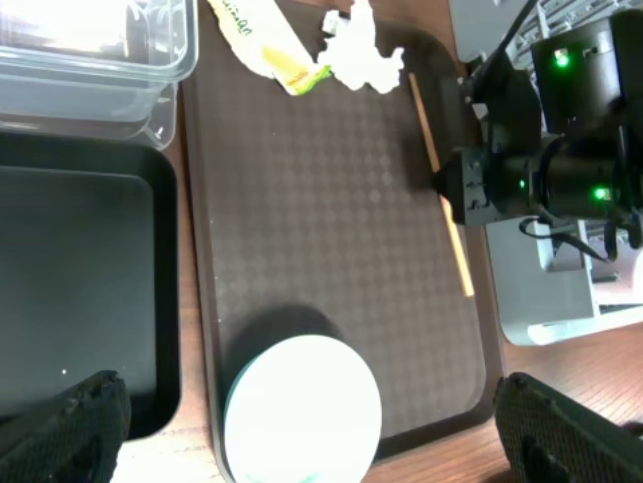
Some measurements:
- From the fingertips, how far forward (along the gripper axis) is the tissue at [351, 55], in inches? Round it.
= 14
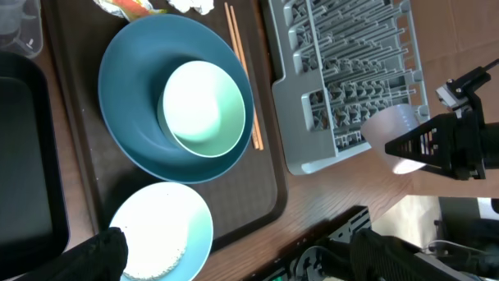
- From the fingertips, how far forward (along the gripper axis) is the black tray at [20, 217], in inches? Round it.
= 5
